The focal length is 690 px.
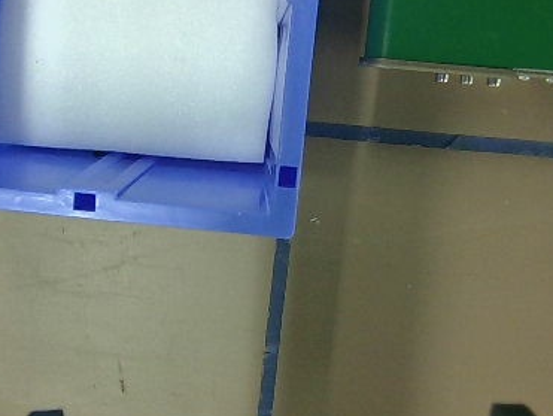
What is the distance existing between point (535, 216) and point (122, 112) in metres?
0.28

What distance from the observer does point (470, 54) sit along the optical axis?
380mm

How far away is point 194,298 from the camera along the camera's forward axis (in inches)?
19.12

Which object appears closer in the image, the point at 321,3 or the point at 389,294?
the point at 321,3

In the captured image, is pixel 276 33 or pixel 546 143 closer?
pixel 276 33

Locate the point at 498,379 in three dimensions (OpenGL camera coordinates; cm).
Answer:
(15.4, -11.9, -50.1)

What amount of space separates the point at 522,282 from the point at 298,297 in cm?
15.2

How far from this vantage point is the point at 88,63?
1.364 ft

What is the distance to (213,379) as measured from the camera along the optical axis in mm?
498

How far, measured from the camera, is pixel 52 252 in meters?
0.48

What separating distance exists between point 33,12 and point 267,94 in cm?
15.3

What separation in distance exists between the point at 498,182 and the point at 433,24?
0.464ft

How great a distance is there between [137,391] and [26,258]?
12.5 cm

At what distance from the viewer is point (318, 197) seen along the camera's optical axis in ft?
1.55

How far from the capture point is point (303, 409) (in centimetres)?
50.3

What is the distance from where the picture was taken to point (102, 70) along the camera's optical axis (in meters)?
0.42

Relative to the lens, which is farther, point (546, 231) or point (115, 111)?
point (546, 231)

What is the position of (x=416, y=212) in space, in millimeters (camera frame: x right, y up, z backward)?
(94, -3, -476)

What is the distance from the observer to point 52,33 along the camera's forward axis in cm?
41.1

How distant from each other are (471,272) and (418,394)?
95mm

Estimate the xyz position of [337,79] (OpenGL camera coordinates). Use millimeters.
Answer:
(40, 85, -456)
